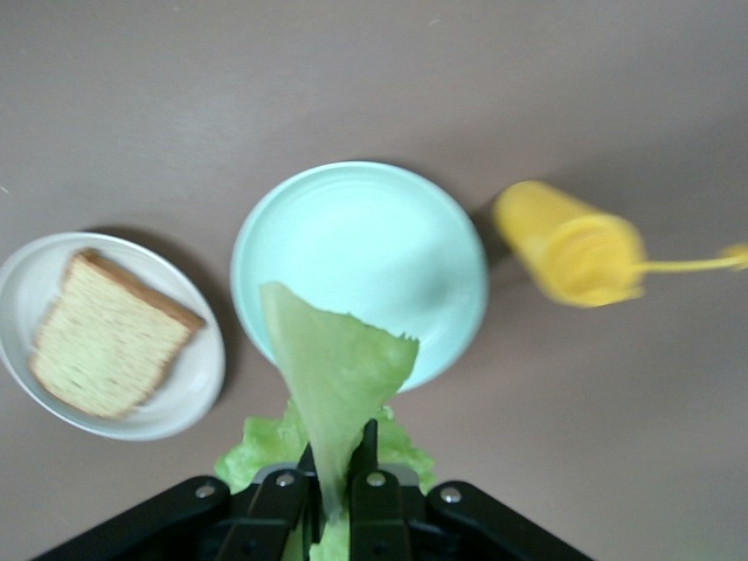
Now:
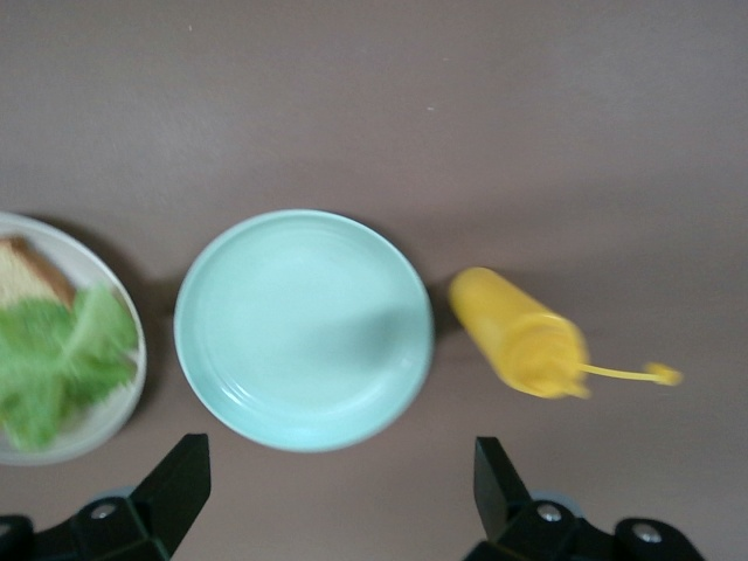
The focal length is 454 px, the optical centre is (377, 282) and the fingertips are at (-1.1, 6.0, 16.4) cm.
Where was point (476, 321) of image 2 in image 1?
[519, 240]
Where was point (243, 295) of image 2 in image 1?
[292, 260]
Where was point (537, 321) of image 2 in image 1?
[576, 228]
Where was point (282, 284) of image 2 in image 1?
[325, 242]
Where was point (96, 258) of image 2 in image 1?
[155, 255]
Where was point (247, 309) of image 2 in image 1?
[298, 273]
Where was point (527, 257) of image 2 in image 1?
[572, 159]
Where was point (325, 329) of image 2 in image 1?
[378, 276]
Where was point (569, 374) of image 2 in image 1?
[623, 277]
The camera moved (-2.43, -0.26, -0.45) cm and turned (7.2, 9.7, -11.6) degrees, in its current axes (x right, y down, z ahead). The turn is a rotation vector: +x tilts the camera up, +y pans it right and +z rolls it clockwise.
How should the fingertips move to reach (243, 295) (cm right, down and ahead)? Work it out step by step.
In image 1: (292, 260)
Lens distortion: small
With the camera's turn undone = (292, 260) rotated by (-7.2, -9.7, 11.6) degrees = (210, 292)
Parallax in x = 210 - 243 = -33 px
Pixels from centre = 210 - 377 = -167 px
Depth = (focal length * move right - pixels from centre * move ahead) / parallax = (454 * (-2.43) - (-167) * (-0.45)) / (-33) = (-1103.22 - 75.15) / (-33) = -1178.37 / (-33) = 35.7 cm
Right of the camera = (x - centre x) * depth / focal length = (243 - 377) * 35.7 / 454 = -10.5 cm
Down from the camera = (y - centre y) * depth / focal length = (295 - 282) * 35.7 / 454 = 1.0 cm
From the fingertips = (right, down, depth) - fingertips = (-10.5, 1.0, 35.7) - (-1.1, 6.0, 16.4) = (-9.4, -5.0, 19.3) cm
Between the fingers? no
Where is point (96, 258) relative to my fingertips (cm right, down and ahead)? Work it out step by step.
In image 1: (155, 255)
Lens distortion: small
With the camera's turn undone = (155, 255) rotated by (-7.2, -9.7, 11.6) degrees = (58, 255)
Parallax in x = 58 - 96 = -38 px
Pixels from centre = 58 - 377 = -319 px
Depth = (focal length * move right - pixels from centre * move ahead) / parallax = (454 * (-2.43) - (-319) * (-0.45)) / (-38) = (-1103.22 - 143.55) / (-38) = -1246.77 / (-38) = 32.8 cm
Right of the camera: about -20.5 cm
Down from the camera: about -1.7 cm
From the fingertips = (right, down, depth) - fingertips = (-20.5, -1.7, 32.8) - (-1.1, 6.0, 16.4) = (-19.4, -7.7, 16.4) cm
Between the fingers? no
